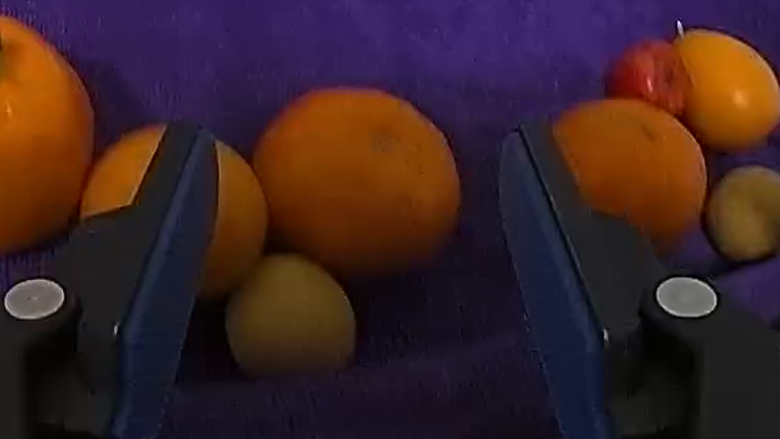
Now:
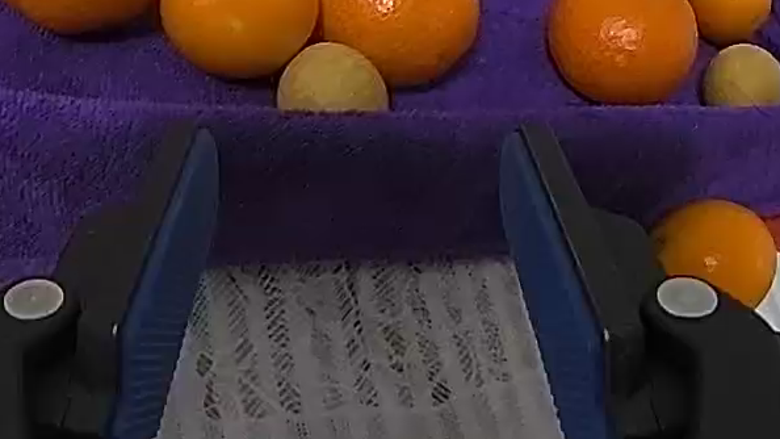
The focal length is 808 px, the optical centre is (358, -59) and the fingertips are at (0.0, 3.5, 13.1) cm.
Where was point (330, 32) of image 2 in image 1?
[284, 239]
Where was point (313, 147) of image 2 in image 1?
[272, 408]
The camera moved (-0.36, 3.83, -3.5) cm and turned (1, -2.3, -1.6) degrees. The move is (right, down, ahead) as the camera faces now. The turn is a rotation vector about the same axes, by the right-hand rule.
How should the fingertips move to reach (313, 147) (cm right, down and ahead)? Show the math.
In image 1: (272, 408)
Lens distortion: too large to triangulate
Depth ~ 13.8 cm
Right of the camera = (x - centre x) * depth / focal length = (313 - 358) * 13.8 / 808 = -0.8 cm
Down from the camera = (y - centre y) * depth / focal length = (147 - (-59)) * 13.8 / 808 = 3.5 cm
Offset = (right, down, depth) - fingertips = (-0.8, 3.5, 13.8) - (0.0, 3.5, 13.1) = (-0.8, 0.0, 0.7) cm
Would closing now pinch that exact spot? maybe
